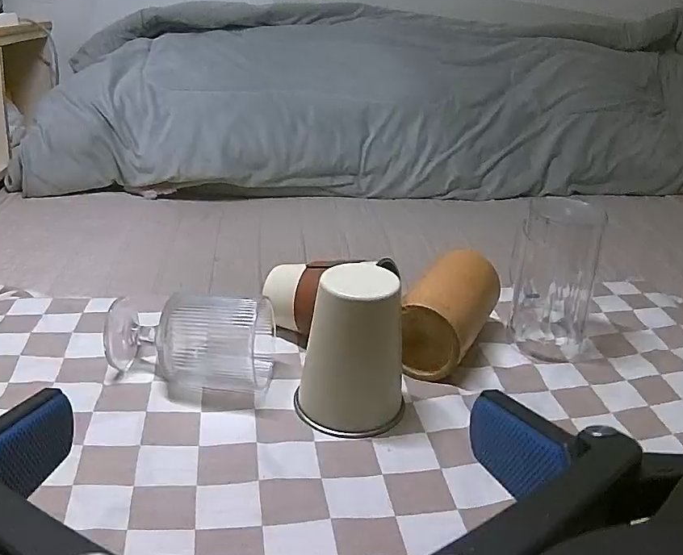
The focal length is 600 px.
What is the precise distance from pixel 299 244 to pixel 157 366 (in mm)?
484

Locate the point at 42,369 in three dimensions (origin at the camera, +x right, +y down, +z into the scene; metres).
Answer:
(-0.238, 0.077, 0.440)

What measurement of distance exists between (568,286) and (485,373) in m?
0.102

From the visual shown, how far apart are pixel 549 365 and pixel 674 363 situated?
130 millimetres

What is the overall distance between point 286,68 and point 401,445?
91.4 cm

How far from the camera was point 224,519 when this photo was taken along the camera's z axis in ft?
1.081

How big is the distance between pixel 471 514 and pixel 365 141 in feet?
2.833

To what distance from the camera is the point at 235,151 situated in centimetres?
104.7

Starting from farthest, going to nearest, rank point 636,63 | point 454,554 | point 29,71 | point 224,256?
point 636,63, point 29,71, point 224,256, point 454,554

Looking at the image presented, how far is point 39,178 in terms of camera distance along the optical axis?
96.9 cm

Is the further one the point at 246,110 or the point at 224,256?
the point at 246,110

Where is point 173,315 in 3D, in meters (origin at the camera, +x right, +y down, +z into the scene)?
(-0.120, 0.028, 0.423)

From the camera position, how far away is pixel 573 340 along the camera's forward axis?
0.517 m

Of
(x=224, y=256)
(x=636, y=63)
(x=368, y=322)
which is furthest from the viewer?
(x=636, y=63)

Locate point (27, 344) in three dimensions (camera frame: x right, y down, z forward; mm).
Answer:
(-267, 60, 467)

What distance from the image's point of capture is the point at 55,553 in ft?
0.202

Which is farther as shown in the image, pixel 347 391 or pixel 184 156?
pixel 184 156

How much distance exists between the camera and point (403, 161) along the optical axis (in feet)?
3.697

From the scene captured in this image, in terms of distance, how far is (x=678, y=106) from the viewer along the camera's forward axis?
4.331 feet

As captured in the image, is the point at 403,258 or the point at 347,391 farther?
the point at 403,258

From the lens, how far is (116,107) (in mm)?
1011

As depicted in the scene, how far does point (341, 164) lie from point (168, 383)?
0.731 m

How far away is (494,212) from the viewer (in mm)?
1100
